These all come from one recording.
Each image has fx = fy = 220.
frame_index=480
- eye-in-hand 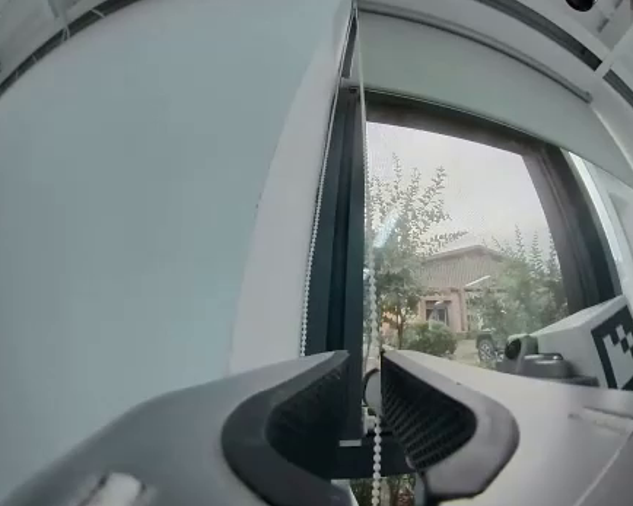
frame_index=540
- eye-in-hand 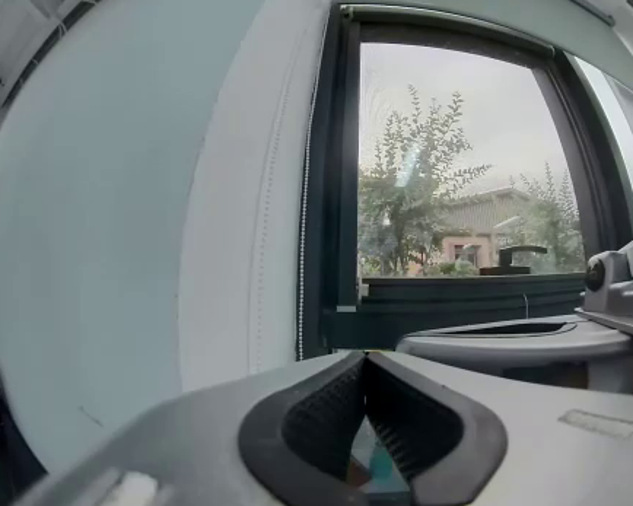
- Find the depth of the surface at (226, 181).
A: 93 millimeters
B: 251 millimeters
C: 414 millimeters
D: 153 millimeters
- D
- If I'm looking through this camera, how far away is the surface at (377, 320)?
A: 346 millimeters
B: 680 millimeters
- A
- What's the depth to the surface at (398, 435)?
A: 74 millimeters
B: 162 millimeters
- A
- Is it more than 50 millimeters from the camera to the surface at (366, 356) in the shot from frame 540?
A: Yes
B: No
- A
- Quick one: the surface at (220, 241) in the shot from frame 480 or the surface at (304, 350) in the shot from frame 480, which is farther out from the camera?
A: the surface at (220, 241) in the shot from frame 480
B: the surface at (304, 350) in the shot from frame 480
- B
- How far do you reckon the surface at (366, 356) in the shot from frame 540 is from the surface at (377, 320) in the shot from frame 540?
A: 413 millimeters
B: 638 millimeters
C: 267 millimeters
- C
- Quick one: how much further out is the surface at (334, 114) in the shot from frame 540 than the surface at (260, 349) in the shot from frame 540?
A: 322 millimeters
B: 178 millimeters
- B
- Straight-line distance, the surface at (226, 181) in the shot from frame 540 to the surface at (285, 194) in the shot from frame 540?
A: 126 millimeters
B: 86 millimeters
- A
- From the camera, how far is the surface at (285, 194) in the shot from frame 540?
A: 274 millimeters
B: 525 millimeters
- A
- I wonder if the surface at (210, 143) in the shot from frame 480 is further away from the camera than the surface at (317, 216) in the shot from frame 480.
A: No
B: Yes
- A
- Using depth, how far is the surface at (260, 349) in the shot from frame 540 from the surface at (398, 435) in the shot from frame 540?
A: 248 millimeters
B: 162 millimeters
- B
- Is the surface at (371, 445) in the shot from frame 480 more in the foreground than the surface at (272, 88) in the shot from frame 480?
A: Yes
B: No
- B
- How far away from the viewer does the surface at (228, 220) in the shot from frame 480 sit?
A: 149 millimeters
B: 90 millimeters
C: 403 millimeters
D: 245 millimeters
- B
